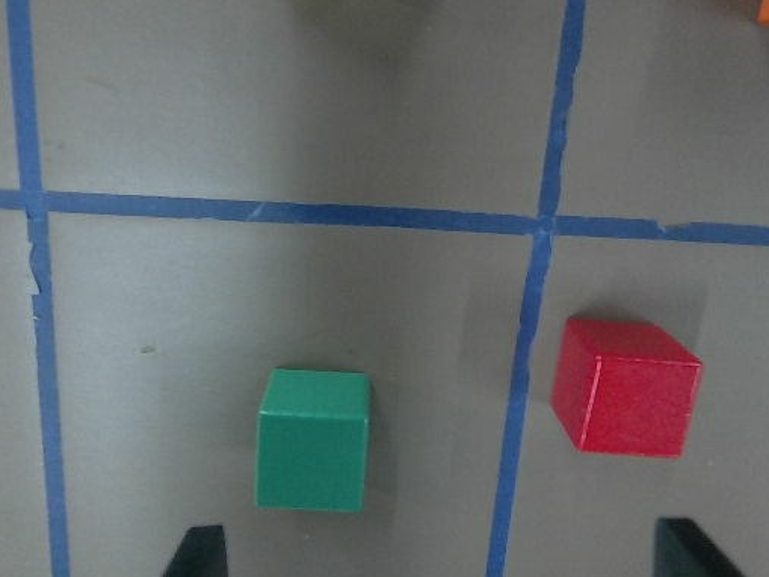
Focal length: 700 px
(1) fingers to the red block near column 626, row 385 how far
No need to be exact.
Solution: Looks like 0.18 m.
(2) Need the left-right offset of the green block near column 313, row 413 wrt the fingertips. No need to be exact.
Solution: Probably 0.04 m left.
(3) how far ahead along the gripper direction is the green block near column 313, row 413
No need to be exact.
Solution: 0.15 m more.
